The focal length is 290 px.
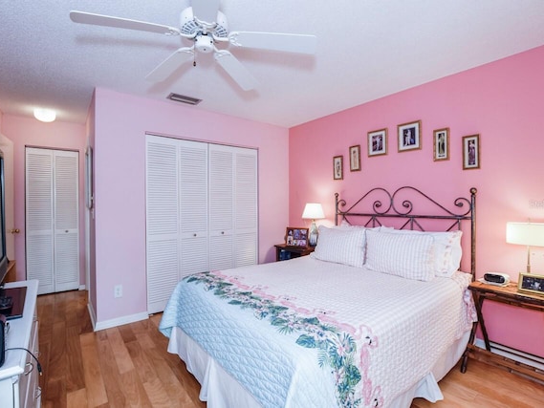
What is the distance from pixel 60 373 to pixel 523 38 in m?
4.17

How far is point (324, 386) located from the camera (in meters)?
1.27

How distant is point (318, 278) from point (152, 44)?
215 centimetres

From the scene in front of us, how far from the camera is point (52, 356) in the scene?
243 centimetres

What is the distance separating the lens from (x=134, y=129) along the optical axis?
314 centimetres

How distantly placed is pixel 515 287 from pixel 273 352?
6.37 feet

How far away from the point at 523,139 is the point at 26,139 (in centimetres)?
530

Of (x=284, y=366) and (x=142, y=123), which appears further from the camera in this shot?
(x=142, y=123)

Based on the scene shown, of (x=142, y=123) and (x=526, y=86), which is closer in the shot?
(x=526, y=86)

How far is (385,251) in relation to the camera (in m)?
2.52

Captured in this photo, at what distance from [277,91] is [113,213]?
2.10 meters

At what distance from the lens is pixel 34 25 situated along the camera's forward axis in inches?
72.1

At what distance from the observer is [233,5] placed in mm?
1676

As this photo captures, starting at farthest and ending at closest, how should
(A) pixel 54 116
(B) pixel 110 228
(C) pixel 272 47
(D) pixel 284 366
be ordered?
(A) pixel 54 116 > (B) pixel 110 228 > (C) pixel 272 47 > (D) pixel 284 366

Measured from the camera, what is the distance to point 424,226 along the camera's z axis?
2905 millimetres

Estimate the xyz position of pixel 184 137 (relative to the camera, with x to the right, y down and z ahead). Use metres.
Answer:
(-1.03, -0.79, 3.48)

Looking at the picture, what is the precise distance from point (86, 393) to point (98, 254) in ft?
4.30

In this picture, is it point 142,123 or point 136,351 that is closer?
point 136,351

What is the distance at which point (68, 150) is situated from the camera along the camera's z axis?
4049mm

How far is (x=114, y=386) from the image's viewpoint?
206cm

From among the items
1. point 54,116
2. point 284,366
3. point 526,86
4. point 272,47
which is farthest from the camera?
point 54,116

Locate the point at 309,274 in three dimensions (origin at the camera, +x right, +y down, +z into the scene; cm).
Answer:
(31, 59, 247)

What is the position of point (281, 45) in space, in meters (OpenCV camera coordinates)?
(0.05, -0.87, 1.61)
